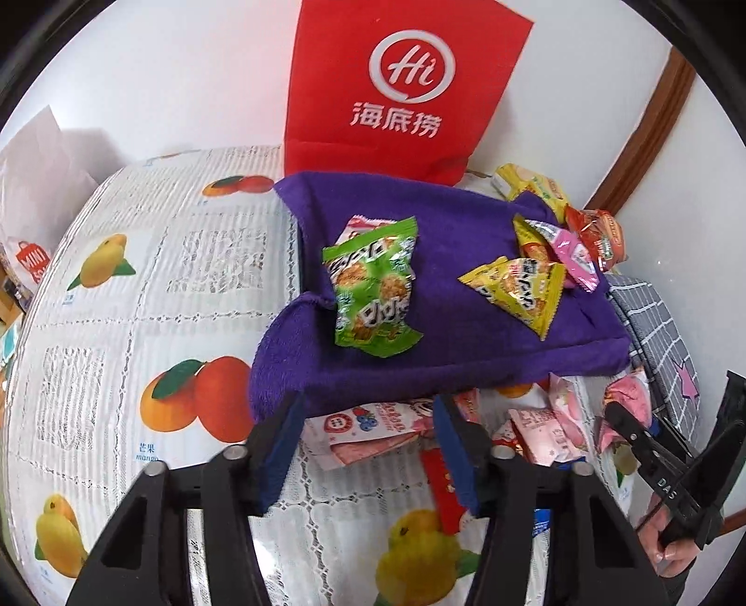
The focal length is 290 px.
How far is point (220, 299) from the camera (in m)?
0.18
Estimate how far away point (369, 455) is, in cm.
11.9
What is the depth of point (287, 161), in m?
0.27
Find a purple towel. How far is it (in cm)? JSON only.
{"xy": [466, 327], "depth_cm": 21.3}
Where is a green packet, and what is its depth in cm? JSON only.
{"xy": [373, 289], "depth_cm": 15.9}
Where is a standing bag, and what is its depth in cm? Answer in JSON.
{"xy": [401, 89], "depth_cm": 20.7}
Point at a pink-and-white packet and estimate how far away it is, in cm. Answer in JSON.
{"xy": [369, 427], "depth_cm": 12.9}
